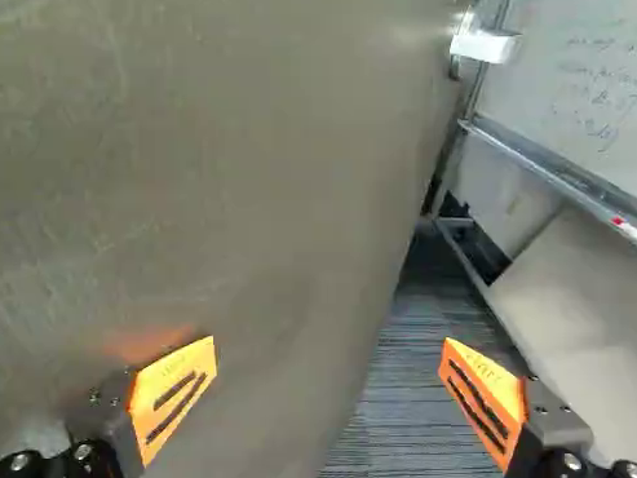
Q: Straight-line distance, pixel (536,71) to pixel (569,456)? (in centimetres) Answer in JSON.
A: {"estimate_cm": 150.1}
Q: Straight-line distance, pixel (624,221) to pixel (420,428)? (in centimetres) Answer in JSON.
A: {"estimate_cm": 83.8}
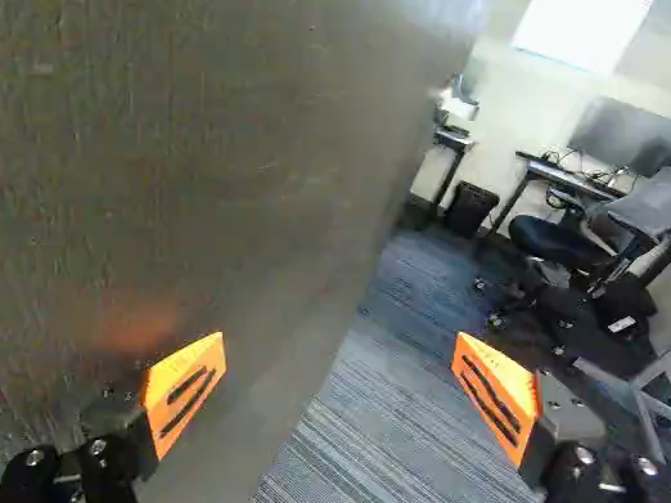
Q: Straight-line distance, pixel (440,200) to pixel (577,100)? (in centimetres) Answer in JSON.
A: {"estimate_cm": 121.1}
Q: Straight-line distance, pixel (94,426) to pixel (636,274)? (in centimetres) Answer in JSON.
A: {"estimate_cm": 345.1}
